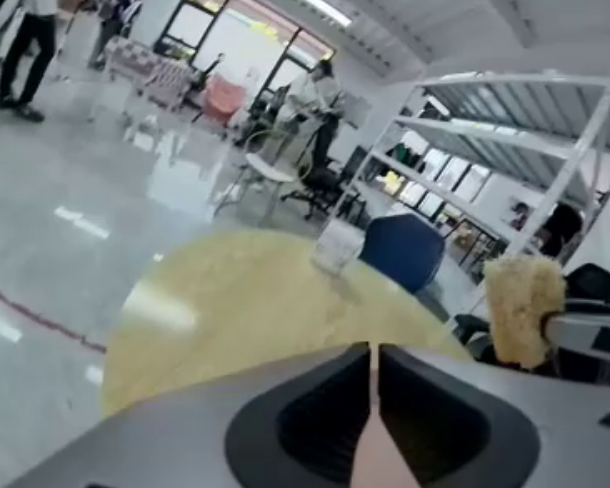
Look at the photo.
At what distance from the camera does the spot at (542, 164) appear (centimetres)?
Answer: 89.3 cm
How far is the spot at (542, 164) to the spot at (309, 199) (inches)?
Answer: 99.2 in
